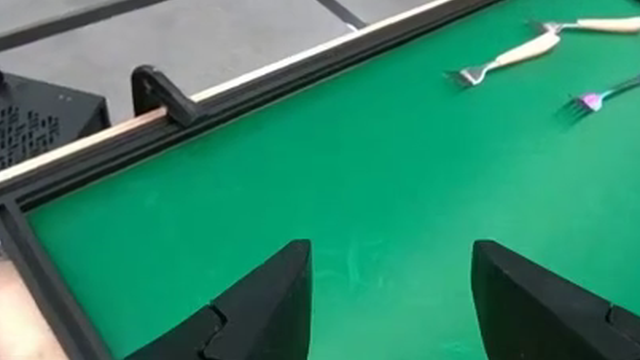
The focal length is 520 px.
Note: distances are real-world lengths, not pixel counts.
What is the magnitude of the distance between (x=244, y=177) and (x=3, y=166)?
1.585 feet

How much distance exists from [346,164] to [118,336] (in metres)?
0.228

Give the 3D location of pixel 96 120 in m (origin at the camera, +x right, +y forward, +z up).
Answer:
(-0.348, 0.819, 0.093)

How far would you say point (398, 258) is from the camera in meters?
0.412

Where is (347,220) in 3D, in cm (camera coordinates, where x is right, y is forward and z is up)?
(2.4, 42.7, -3.3)

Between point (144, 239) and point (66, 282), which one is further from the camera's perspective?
point (144, 239)

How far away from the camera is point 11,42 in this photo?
67.14 inches

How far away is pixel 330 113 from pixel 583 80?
1.074 ft

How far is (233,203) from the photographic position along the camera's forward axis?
0.421 m

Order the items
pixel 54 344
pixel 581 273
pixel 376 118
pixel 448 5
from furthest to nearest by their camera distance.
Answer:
pixel 448 5 → pixel 376 118 → pixel 581 273 → pixel 54 344

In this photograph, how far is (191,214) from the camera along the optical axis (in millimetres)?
409

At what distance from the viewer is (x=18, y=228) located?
1.194ft

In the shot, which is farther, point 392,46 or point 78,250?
point 392,46

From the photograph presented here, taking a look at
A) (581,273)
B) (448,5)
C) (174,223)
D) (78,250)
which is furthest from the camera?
(448,5)

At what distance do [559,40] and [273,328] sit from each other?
0.670 m

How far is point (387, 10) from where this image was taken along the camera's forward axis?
214.1 cm

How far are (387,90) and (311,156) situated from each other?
129mm

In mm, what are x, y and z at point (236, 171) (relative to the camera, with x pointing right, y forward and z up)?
(-70, 441, 8)

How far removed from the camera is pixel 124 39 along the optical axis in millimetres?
1793

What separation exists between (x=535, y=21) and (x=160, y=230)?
21.49 inches

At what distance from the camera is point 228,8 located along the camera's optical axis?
1984mm

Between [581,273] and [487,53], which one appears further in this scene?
[487,53]

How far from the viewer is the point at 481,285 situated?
0.098 metres
